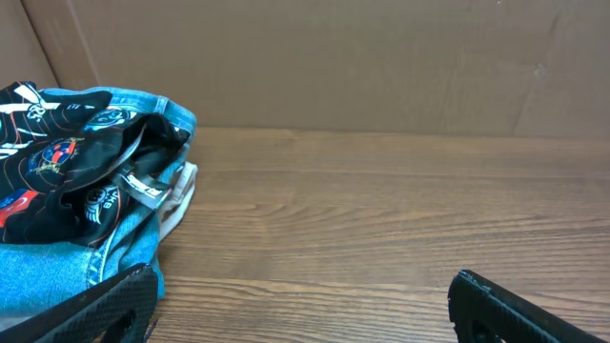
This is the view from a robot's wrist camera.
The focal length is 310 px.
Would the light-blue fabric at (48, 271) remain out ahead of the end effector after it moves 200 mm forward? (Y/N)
N
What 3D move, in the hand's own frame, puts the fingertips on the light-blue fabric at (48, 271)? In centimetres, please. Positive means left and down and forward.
+18.2, +8.6, +9.3
